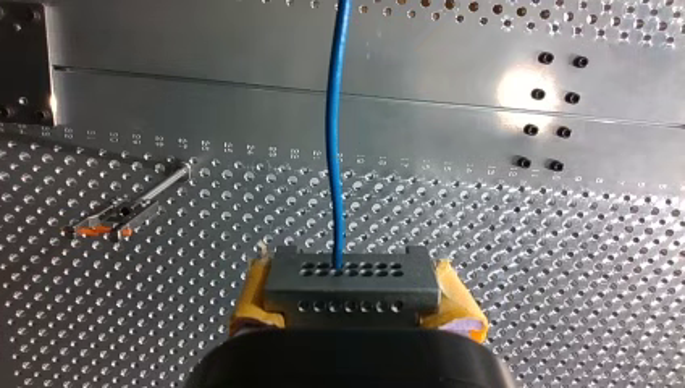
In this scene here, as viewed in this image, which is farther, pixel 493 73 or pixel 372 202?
pixel 372 202

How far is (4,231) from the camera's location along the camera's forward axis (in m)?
0.456

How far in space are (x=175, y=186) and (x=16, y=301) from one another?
20.3cm

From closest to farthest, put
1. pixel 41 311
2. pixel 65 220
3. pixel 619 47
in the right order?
pixel 619 47, pixel 65 220, pixel 41 311

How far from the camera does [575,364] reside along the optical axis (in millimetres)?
508

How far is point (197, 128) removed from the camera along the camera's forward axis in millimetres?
430

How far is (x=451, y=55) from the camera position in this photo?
41.3 cm

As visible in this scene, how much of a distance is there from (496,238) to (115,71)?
0.375 metres

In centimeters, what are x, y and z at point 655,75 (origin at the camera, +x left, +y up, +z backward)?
(-26.7, 11.4, -41.9)

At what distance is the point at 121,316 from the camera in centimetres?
48.5

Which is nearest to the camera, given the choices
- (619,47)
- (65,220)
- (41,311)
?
(619,47)

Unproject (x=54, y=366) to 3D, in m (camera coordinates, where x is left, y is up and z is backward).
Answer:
(0.299, -0.163, -0.501)

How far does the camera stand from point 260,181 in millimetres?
445

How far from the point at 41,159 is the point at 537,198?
45.2 cm

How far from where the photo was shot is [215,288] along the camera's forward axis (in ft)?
1.565

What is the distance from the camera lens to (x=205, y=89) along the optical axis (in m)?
0.420

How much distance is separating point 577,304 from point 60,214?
50.4 cm

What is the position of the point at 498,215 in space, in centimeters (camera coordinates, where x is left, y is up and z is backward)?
(-14.5, -0.8, -45.7)

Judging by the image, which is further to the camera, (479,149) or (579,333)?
(579,333)

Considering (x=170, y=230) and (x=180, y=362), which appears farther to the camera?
(x=180, y=362)

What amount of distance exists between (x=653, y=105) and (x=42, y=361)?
0.634 meters

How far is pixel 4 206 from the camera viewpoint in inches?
17.68
